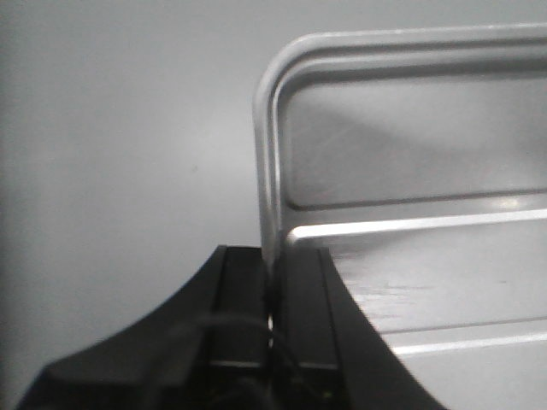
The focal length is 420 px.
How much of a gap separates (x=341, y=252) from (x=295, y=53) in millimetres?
69

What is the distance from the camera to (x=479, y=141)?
0.14m

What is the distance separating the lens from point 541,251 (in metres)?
0.16

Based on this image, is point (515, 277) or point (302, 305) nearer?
point (302, 305)

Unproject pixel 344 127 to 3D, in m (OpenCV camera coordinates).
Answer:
(0.027, -0.019, 0.139)

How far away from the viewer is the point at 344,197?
143 millimetres

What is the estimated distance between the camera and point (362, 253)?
0.15m

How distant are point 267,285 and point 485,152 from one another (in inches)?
3.62

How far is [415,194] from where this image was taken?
146mm

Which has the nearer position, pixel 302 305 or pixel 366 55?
pixel 302 305

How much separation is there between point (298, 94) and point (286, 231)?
0.04m

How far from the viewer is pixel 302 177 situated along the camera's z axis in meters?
0.14

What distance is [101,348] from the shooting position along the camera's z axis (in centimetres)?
7.0

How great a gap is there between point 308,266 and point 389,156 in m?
0.06

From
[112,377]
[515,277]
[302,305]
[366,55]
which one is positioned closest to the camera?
[112,377]

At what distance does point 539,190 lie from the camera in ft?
0.50

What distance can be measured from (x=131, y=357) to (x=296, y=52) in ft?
0.30

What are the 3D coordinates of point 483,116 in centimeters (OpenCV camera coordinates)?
(7.4, -2.4, 14.4)

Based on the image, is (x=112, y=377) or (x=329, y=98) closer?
(x=112, y=377)

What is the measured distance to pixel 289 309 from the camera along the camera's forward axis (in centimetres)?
8.7

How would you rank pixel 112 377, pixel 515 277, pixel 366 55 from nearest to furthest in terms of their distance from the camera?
1. pixel 112 377
2. pixel 366 55
3. pixel 515 277

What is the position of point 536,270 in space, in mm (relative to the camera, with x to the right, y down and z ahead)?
(103, 32, 161)
